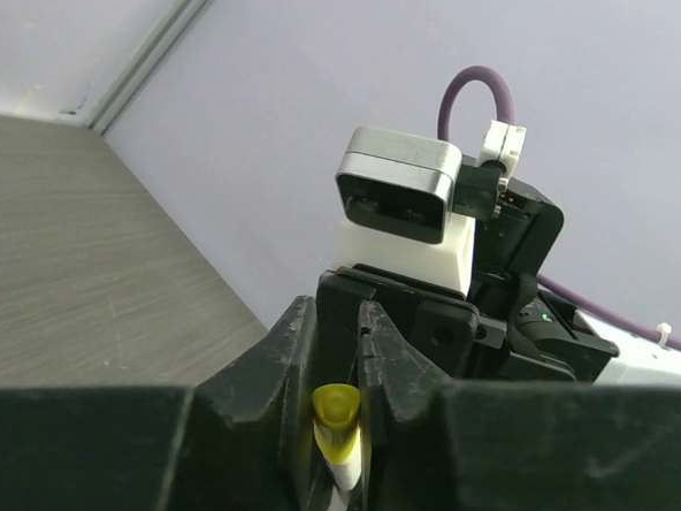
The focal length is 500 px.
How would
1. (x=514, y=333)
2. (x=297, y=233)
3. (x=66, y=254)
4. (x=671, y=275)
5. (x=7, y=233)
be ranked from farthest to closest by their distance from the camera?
(x=297, y=233) → (x=671, y=275) → (x=66, y=254) → (x=7, y=233) → (x=514, y=333)

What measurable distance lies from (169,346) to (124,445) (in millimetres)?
576

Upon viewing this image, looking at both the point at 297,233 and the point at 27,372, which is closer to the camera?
the point at 27,372

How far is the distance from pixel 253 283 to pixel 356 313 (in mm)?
612

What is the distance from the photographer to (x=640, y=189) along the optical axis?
634 millimetres

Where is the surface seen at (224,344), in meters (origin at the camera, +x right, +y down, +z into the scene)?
(-0.152, 0.117, 0.656)

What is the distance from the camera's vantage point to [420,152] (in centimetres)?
17.5

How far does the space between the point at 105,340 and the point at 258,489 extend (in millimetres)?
506

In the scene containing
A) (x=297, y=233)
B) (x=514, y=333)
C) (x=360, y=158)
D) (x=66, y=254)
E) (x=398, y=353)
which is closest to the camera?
(x=398, y=353)

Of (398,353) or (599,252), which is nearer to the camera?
(398,353)

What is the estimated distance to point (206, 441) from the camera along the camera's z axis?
0.044 meters

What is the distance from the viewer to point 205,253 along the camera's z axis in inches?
30.81

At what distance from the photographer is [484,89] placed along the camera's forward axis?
0.670 meters

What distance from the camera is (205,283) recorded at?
724mm

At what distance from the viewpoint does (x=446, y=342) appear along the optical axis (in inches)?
7.28

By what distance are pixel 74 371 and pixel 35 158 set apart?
32.6 centimetres

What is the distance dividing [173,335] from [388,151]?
1.588 ft

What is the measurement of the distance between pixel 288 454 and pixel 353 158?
117 mm

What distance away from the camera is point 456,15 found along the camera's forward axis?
67.1cm

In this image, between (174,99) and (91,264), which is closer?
(91,264)

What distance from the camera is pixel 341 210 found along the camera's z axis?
0.741 meters

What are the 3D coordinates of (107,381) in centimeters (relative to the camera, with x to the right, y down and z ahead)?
(-22.1, 12.0, 47.1)

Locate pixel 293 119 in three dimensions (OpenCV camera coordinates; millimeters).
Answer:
(-70, -205, 746)
